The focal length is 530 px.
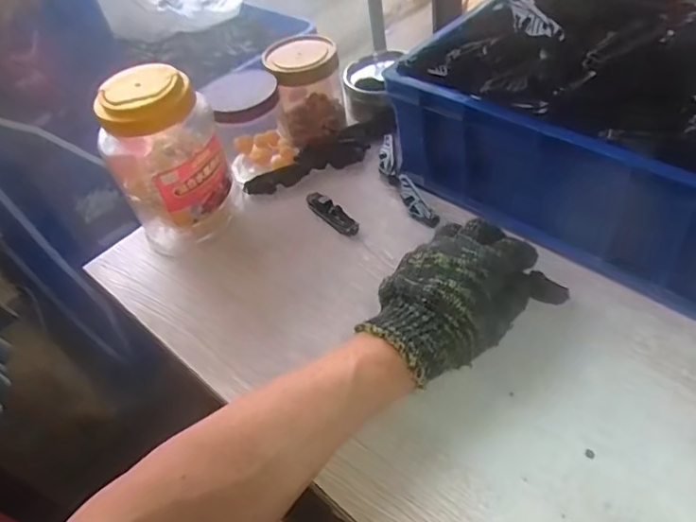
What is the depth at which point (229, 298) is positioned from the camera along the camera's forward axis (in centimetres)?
51.7

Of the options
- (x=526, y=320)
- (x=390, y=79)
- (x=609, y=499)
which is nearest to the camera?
(x=609, y=499)

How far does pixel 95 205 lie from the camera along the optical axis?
3.522 ft

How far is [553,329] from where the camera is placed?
439mm

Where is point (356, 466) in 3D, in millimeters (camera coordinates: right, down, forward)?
(6, 146, 380)

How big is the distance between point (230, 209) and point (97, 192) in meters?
0.604

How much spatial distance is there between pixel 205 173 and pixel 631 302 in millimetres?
399

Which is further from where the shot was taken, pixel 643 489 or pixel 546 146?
pixel 546 146

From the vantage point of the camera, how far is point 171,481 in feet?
0.992

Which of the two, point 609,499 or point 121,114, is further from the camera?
point 121,114

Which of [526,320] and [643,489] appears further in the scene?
[526,320]

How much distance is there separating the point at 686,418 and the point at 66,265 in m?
1.104

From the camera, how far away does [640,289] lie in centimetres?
44.5

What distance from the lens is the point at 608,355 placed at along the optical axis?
1.373ft

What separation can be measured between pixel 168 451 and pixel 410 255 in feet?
0.771

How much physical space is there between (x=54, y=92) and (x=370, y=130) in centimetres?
62.7

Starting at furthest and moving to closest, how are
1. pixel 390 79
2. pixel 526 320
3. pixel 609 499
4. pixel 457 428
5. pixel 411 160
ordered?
pixel 411 160 > pixel 390 79 > pixel 526 320 > pixel 457 428 > pixel 609 499

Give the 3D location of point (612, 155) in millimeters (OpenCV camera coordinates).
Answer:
(195, -78, 394)

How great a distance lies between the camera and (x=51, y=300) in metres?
1.125

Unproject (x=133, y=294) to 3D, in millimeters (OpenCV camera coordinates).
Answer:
(-214, 34, 534)

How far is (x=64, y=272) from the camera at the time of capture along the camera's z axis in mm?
1129

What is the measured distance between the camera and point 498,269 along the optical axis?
0.411 meters

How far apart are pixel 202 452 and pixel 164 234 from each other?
335 millimetres
